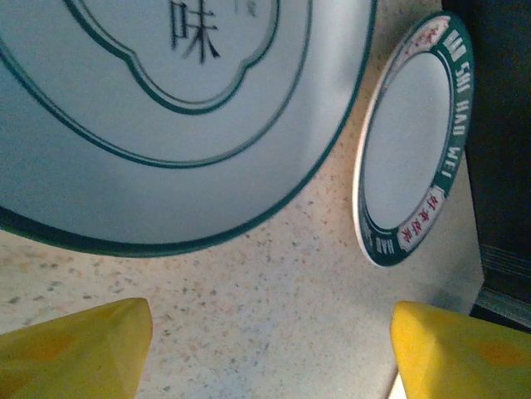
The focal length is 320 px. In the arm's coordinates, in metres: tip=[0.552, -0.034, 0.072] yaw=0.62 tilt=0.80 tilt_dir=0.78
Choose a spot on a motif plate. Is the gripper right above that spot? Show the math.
Motif plate: pixel (166, 116)
Where the gripper would land: (172, 250)
Offset right in the picture ≈ 0.001 m
Offset up in the picture ≈ 0.052 m
Picture right, in the arm's axes = (cos(yaw), sin(yaw)) = (cos(0.62), sin(0.62)) = (0.814, 0.581)
Picture up, in the arm's axes = (-sin(yaw), cos(yaw)) = (-0.581, 0.814)
Move = offset right × picture right + offset up × picture up = 0.001 × (0.814, 0.581) + 0.052 × (-0.581, 0.814) = (-0.029, 0.043) m
New position = tip + move = (0.552, -0.034) + (-0.029, 0.043) = (0.523, 0.009) m
Distance to move = √((-0.029)² + 0.043²) = 0.052 m
Lined up (within 0.02 m)? 0.052 ≥ 0.02, so no
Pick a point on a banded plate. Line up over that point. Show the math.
Banded plate: pixel (411, 140)
Where the gripper would land: (172, 250)
Offset right in the picture ≈ 0.199 m
Offset up in the picture ≈ 0.020 m
Picture right, in the arm's axes = (cos(yaw), sin(yaw)) = (cos(0.62), sin(0.62)) = (0.814, 0.581)
Picture up, in the arm's axes = (-sin(yaw), cos(yaw)) = (-0.581, 0.814)
Move = offset right × picture right + offset up × picture up = 0.199 × (0.814, 0.581) + 0.020 × (-0.581, 0.814) = (0.150, 0.132) m
New position = tip + move = (0.552, -0.034) + (0.150, 0.132) = (0.702, 0.098) m
Distance to move = √(0.150² + 0.132²) = 0.200 m
Lined up to begin with (within 0.02 m)? 0.200 ≥ 0.02, so no
